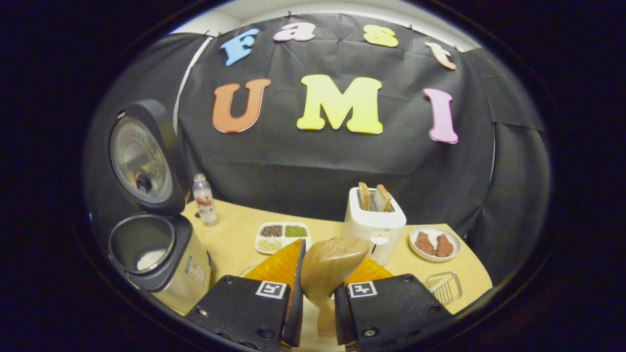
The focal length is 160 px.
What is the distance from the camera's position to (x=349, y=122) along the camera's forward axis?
61.9cm

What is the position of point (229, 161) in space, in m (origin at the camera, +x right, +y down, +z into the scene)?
(-0.422, -0.101, 0.688)

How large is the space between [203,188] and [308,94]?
60.3 centimetres

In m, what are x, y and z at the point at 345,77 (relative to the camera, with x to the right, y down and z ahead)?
(0.133, -0.526, 0.574)

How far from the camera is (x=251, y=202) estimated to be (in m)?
0.72

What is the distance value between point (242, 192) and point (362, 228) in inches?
24.53

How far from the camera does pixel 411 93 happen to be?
53.8 cm

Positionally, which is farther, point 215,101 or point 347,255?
point 215,101

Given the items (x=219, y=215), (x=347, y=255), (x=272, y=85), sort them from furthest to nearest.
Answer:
(x=272, y=85) > (x=219, y=215) > (x=347, y=255)

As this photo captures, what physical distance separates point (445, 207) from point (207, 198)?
1.03m

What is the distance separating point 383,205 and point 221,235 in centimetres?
48.3

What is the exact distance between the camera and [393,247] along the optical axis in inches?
11.57

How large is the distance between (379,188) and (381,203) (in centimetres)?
7.1

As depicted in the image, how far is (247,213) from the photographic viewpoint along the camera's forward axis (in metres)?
0.57

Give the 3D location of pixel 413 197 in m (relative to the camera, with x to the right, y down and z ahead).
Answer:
(0.447, 0.093, 0.621)

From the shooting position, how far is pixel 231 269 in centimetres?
27.3

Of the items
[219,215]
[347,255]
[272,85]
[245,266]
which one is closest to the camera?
[347,255]

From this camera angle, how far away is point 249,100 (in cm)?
60.7

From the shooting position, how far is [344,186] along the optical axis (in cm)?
66.3

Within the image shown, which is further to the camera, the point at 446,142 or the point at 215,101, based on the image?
the point at 215,101

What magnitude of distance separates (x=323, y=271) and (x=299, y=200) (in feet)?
2.10

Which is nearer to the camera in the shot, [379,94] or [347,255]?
[347,255]

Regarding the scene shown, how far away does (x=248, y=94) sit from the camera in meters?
0.60
